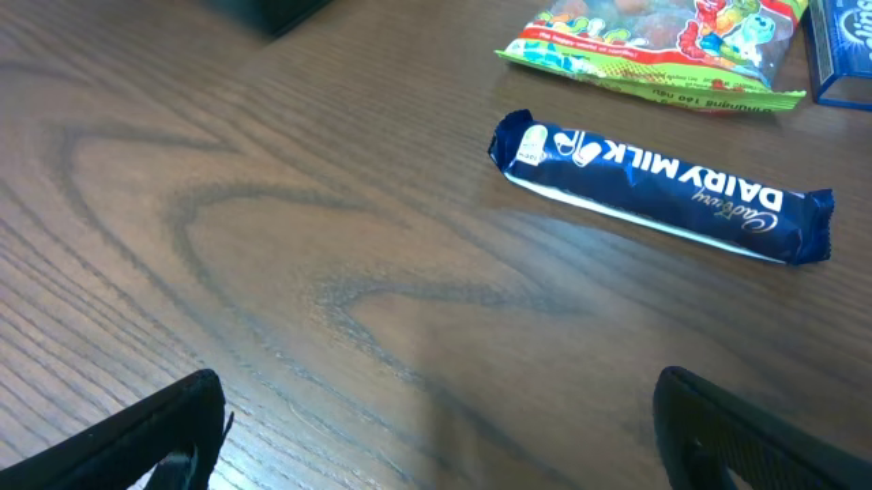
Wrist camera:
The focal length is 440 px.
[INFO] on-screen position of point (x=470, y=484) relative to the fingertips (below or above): below
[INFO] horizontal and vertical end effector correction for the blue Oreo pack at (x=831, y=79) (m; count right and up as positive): (+0.20, +0.05)
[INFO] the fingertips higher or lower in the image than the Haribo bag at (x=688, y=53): lower
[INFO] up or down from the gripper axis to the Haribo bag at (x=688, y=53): up
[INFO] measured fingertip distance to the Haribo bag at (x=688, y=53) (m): 0.22
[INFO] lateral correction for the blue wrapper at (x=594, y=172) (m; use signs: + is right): +0.07
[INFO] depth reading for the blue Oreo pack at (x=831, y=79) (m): 0.22
